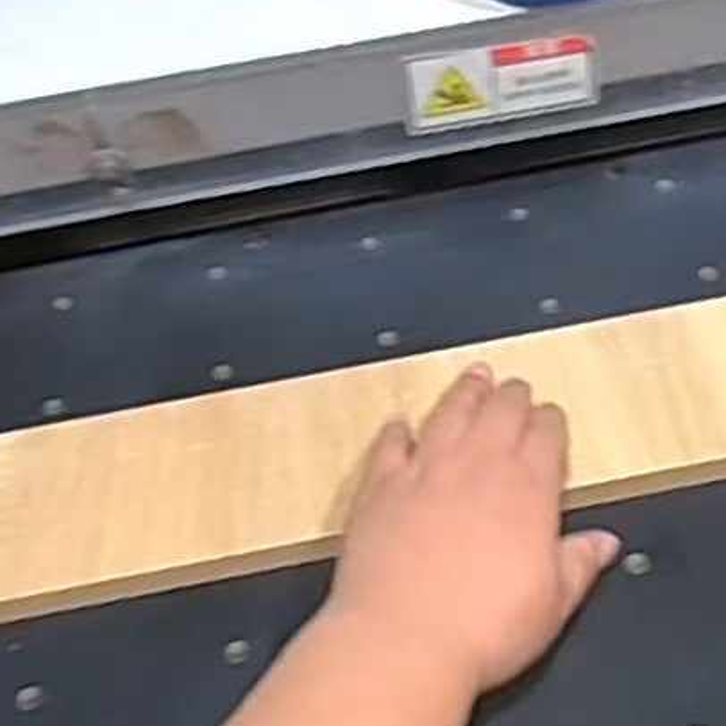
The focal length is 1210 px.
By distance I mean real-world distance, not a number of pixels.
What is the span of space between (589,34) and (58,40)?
268 millimetres

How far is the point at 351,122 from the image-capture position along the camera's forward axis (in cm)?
60.3

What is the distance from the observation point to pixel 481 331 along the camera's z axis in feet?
1.941

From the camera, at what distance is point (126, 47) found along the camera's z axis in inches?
23.71

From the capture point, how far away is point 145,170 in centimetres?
61.3

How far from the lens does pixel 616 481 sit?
50.2 cm

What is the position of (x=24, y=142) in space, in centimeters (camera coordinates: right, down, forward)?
(-16.4, -10.8, 59.7)

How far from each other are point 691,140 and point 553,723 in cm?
35.2

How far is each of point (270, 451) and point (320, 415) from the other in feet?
0.090

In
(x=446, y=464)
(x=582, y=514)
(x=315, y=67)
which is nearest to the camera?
(x=446, y=464)

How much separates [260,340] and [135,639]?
0.535 ft

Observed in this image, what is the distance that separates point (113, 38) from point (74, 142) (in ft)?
0.191

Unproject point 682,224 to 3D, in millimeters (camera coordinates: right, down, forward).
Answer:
(168, -73, 621)

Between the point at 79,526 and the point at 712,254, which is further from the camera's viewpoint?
the point at 712,254

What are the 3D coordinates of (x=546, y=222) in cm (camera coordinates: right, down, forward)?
(9.7, -7.5, 63.2)

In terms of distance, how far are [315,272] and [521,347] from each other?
0.131m

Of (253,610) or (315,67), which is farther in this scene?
(315,67)

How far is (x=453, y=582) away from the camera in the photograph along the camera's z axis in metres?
0.407

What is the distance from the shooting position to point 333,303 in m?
0.616

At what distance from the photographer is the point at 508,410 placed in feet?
1.557

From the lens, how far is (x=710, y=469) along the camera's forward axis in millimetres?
503

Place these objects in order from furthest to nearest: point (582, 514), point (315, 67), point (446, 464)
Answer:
point (315, 67) > point (582, 514) > point (446, 464)
